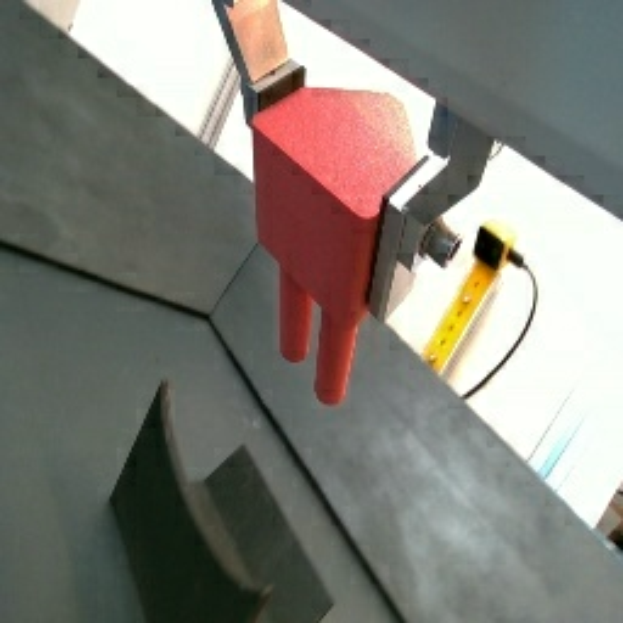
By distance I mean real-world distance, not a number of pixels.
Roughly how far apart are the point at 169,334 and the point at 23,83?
0.25 meters

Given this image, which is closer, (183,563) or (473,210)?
(183,563)

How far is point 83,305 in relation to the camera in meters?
0.40

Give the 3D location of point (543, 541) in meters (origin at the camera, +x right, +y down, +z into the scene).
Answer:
(0.242, 0.172, 0.380)

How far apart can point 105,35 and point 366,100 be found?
903mm

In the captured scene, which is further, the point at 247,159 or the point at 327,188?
the point at 247,159

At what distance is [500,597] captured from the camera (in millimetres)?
353

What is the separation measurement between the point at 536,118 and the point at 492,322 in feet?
1.83

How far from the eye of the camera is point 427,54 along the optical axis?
7.7cm

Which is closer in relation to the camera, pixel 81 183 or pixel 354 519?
pixel 354 519

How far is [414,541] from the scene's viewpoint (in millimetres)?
383

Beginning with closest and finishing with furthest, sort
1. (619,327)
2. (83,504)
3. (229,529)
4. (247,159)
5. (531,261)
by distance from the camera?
(83,504) → (229,529) → (619,327) → (531,261) → (247,159)

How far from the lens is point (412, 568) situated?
37.0 cm

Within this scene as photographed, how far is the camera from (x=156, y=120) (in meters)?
0.53

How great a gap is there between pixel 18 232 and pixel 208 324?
9.86 inches

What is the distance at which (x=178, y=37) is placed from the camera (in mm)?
900

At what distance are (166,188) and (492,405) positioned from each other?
1.701 ft

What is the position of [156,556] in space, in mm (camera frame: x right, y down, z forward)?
(-85, 105, 218)

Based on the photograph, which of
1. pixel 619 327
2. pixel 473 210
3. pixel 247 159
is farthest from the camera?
pixel 247 159

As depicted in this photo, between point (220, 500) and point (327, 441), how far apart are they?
6.83 inches

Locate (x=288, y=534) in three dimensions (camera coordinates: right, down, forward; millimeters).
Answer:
(-12, 124, 285)

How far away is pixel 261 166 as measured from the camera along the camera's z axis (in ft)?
0.44

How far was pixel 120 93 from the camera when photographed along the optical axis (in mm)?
489
